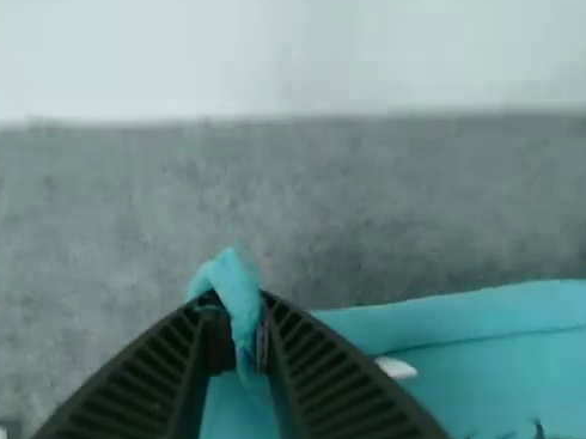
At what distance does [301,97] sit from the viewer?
14.22 inches

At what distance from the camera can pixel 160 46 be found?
31.4 cm

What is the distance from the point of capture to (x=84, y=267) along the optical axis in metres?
0.298

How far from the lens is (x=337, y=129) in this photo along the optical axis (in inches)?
14.53

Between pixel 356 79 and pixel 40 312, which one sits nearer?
pixel 40 312

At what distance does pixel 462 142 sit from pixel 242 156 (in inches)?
5.86

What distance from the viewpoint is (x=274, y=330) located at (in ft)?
0.378

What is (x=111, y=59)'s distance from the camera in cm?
31.8

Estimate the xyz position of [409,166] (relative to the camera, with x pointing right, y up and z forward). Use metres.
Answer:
(0.076, 0.034, 0.355)

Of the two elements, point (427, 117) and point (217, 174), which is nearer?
point (217, 174)

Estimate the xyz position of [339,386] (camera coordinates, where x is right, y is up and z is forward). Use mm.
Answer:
(8, -29, 95)

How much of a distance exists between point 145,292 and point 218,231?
0.055 meters

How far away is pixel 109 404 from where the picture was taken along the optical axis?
0.088m

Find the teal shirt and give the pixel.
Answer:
[476, 335]

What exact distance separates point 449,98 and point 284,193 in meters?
0.138

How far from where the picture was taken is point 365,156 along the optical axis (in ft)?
1.173

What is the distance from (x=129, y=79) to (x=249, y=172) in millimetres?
94
